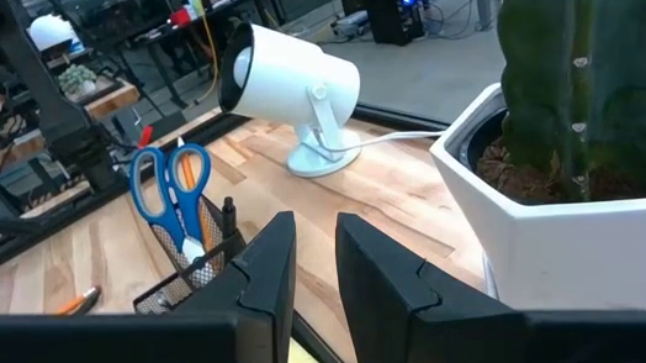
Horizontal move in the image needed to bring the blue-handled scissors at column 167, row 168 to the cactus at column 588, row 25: right.
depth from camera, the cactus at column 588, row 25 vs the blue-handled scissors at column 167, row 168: closer
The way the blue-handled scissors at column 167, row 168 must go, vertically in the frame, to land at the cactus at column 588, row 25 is up.
